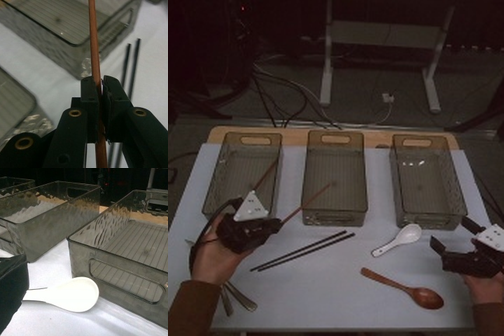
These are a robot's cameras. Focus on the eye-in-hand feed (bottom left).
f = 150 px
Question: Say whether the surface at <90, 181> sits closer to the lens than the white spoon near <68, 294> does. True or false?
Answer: False

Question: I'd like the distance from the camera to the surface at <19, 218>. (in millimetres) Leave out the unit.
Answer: 388

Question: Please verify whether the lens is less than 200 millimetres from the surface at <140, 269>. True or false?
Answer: True

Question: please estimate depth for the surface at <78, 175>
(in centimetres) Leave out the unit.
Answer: 192.2

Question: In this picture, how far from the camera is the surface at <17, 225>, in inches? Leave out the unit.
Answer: 8.8

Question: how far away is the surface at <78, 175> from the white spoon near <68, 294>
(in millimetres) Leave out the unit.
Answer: 2006

